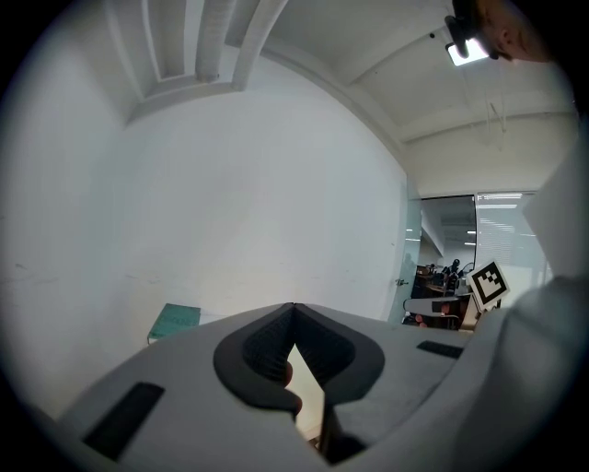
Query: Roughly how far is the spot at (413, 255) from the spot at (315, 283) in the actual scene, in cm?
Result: The real-world distance between the spot at (413, 255) and the spot at (315, 283) is approximately 183.6 centimetres.
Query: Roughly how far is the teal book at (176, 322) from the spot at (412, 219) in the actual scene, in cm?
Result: The real-world distance between the teal book at (176, 322) and the spot at (412, 219) is approximately 259.3 centimetres.
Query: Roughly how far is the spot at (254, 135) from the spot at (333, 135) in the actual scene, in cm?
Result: The real-world distance between the spot at (254, 135) and the spot at (333, 135) is approximately 63.4 centimetres.
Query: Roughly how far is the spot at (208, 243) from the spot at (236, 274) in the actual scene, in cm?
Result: The real-world distance between the spot at (208, 243) and the spot at (236, 274) is approximately 19.7 centimetres.
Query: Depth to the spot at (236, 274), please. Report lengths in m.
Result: Measured from the camera, the spot at (236, 274) is 0.642 metres away.
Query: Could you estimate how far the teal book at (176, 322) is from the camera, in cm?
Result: The teal book at (176, 322) has a depth from the camera of 39.1 centimetres.
